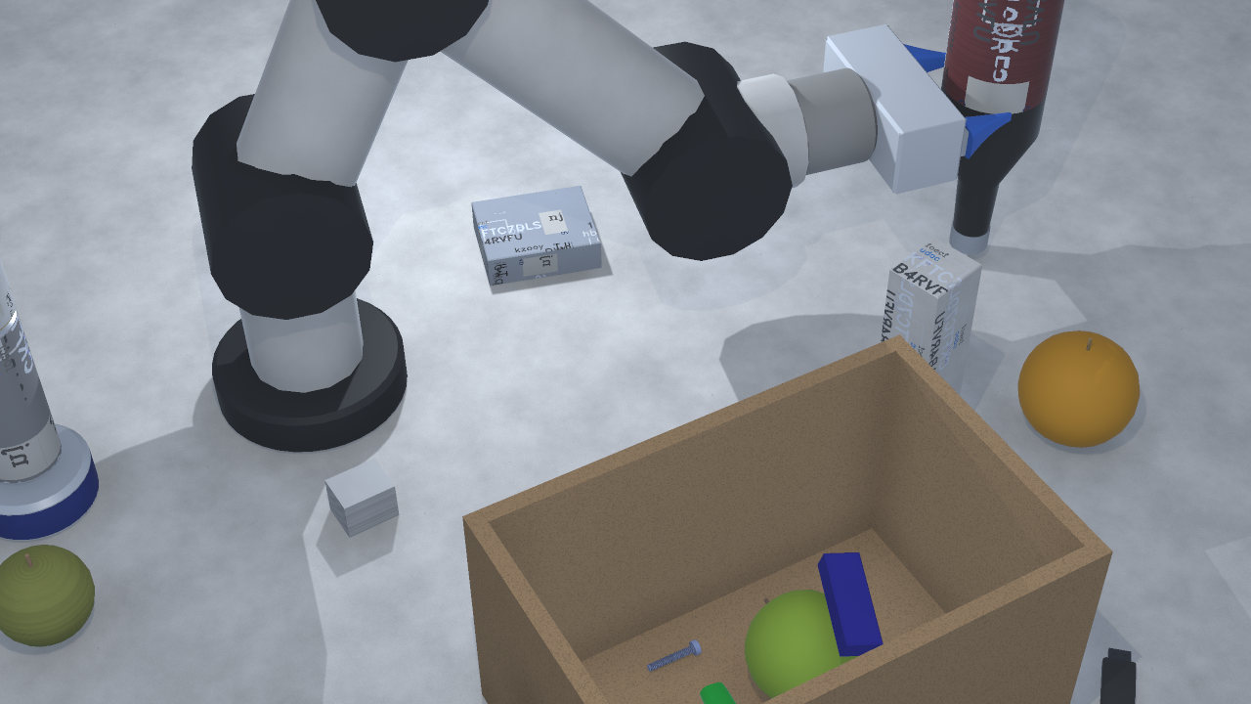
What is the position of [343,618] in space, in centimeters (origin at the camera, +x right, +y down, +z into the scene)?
(-18.4, 17.4, 116.3)

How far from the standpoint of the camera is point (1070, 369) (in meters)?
1.221

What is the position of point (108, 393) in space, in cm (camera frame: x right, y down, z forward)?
(-38.1, 3.1, 131.5)

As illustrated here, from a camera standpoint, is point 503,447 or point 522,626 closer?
point 522,626

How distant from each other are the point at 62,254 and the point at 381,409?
0.338 meters

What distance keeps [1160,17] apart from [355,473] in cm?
90.5

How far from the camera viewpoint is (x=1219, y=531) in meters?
1.210

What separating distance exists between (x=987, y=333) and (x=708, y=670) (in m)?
0.382

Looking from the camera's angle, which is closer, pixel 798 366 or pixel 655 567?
pixel 655 567

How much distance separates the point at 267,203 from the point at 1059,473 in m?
0.573

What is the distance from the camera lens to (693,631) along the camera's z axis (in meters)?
1.150

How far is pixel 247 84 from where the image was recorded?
5.230ft

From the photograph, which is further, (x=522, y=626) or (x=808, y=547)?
(x=808, y=547)

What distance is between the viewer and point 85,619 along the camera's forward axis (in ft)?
3.736

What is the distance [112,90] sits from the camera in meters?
1.589

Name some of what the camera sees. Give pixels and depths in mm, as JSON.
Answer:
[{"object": "bottle", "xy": [994, 81], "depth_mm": 1260}]

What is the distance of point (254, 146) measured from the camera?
114.1 centimetres

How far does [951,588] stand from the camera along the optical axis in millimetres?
1139
